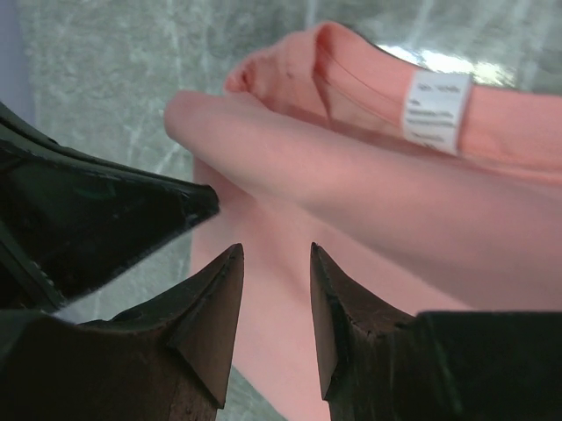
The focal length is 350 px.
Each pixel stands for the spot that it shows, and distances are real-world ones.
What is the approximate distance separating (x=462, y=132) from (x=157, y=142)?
0.26 m

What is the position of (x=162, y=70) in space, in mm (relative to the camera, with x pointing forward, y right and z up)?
(280, -103, 113)

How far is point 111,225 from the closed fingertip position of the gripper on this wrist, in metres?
0.08

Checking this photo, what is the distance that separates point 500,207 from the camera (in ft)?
0.37

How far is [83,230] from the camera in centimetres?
15.1

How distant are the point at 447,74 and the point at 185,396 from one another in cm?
15.5

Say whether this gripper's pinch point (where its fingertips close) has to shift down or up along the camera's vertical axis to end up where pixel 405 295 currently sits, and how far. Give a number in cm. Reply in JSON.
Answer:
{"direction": "down", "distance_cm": 2.1}

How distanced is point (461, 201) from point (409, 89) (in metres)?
0.07

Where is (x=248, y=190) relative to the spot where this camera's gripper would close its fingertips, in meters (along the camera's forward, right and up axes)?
(0.029, -0.015, 0.028)

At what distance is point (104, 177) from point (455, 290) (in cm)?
15.2

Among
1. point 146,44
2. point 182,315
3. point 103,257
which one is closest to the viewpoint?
point 182,315

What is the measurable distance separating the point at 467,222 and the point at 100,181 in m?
0.15

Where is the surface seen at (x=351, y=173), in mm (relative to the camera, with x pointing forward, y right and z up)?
(134, 25, 14)

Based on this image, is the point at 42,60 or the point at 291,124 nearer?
the point at 291,124

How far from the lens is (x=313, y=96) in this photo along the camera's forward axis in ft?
0.61

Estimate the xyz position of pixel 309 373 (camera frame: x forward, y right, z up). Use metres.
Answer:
(0.202, 0.013, -0.097)

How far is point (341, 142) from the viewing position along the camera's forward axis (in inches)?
5.64

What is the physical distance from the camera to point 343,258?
0.571 feet

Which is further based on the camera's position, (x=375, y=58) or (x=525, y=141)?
(x=375, y=58)

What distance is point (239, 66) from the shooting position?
21.2 centimetres

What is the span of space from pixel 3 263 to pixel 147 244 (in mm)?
55

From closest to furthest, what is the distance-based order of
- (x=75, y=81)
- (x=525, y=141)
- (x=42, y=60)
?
(x=525, y=141)
(x=75, y=81)
(x=42, y=60)

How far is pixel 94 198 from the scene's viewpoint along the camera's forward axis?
0.496 ft

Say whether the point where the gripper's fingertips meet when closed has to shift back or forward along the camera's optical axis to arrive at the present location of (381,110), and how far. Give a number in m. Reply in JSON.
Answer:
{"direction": "forward", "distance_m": 0.021}

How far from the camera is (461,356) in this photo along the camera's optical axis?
0.102 ft

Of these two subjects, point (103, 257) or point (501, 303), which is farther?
point (103, 257)

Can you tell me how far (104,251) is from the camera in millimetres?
156
